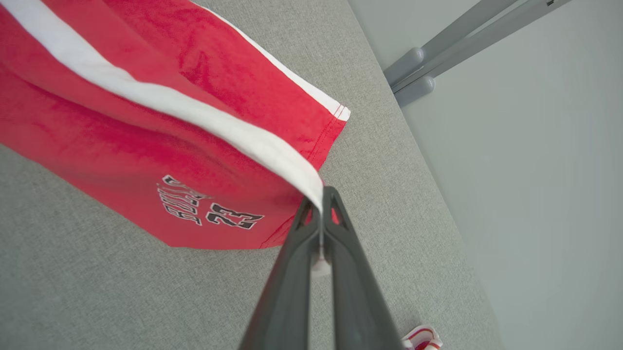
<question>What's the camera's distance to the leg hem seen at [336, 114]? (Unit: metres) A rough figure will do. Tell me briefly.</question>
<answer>0.27 m or so.</answer>
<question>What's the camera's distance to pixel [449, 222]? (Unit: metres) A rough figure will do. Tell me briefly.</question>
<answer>0.35 m or so.</answer>
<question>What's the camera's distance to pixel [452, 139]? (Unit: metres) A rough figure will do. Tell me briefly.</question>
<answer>0.57 m or so.</answer>
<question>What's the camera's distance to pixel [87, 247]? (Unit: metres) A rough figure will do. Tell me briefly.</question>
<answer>0.19 m or so.</answer>
